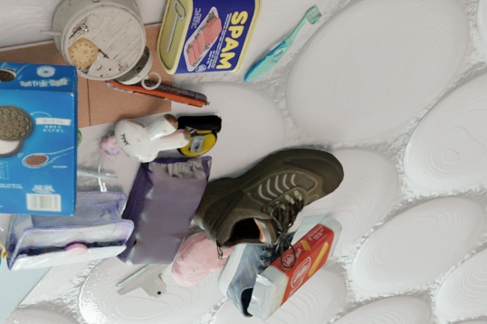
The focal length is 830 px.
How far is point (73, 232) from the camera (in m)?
1.109
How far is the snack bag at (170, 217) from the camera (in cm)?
118.0
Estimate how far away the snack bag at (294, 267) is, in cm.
129.4
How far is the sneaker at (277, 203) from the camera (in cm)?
119.3
